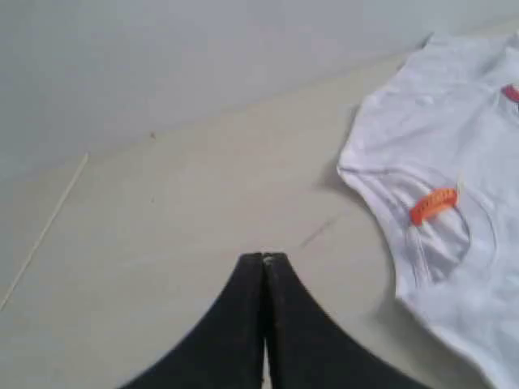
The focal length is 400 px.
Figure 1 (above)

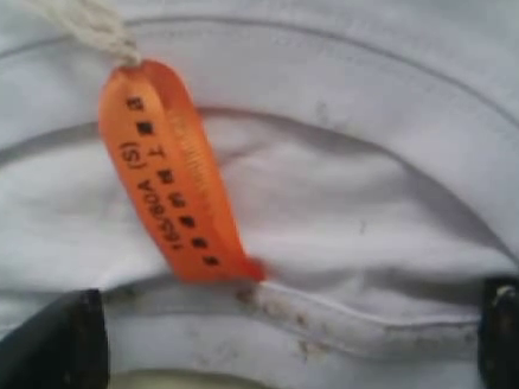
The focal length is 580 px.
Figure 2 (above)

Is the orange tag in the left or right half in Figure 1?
right
